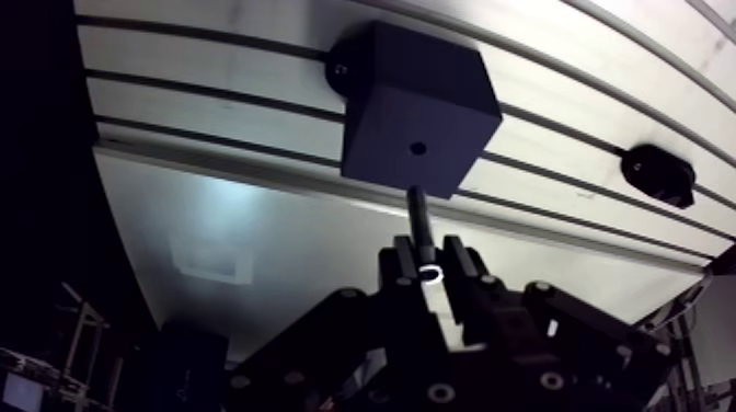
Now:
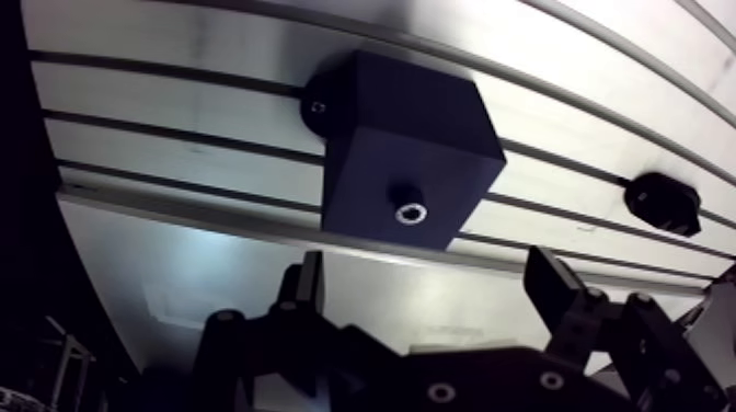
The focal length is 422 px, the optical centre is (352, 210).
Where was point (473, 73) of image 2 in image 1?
[479, 44]
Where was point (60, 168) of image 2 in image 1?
[98, 123]
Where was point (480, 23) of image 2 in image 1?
[484, 0]
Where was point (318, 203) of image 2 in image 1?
[337, 157]
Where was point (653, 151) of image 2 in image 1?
[648, 124]
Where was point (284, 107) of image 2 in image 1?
[310, 69]
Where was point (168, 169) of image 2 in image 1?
[201, 124]
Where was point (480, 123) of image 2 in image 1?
[481, 85]
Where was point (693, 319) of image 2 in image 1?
[693, 297]
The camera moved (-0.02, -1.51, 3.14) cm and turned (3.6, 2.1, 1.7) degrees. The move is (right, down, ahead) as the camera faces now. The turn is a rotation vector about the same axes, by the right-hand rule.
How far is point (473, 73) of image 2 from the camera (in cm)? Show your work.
In image 1: (479, 44)
Lens distortion: too large to triangulate
Depth ≈ 22.9 cm
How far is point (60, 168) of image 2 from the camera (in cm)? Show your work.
In image 1: (98, 123)
Lens distortion: too large to triangulate
Depth ≈ 28.2 cm
